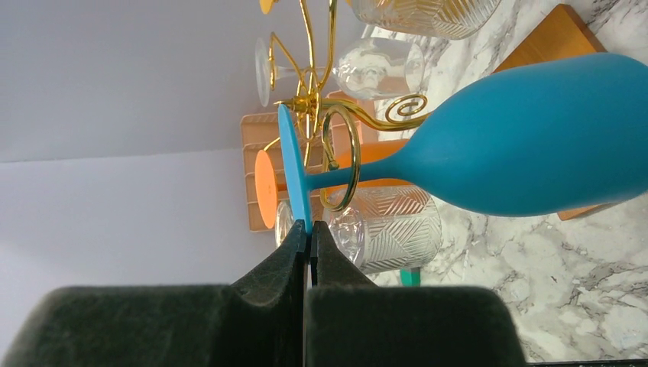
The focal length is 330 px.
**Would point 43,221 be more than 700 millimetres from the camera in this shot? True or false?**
True.

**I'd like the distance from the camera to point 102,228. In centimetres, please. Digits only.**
88.8

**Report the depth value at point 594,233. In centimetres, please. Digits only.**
36.5

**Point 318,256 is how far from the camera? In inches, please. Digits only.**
3.9

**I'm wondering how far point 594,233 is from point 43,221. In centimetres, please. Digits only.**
115.4

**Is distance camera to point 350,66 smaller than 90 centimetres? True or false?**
True.

